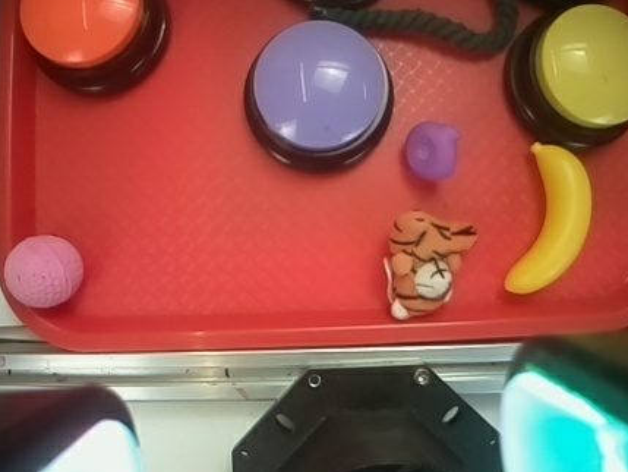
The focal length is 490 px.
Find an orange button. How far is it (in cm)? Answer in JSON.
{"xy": [87, 13], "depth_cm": 26.2}
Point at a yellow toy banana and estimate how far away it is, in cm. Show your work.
Position in the image: (554, 219)
Opposite edges: (540, 288), (567, 150)
Size in pixels = √((567 - 540)² + (288 - 150)²) = 141 px
Actual size ≈ 8.1 cm
Distance = focal length · actual size / size in pixels = 490 · 8.1 / 141 = 28.1 cm
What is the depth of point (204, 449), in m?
0.287
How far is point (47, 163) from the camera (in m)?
0.292
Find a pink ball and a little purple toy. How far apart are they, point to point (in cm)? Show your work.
Pink ball: pixel (43, 270), depth ≈ 26.2 cm
Little purple toy: pixel (434, 151), depth ≈ 26.4 cm
Offset in the image plane ≈ 22.6 cm
Depth offset = 26.4 - 26.2 = 0.2 cm
Total distance = √(offset in the image plane² + depth offset²) = √(22.6² + 0.2²) = 22.6 cm
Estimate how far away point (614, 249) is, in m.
0.293
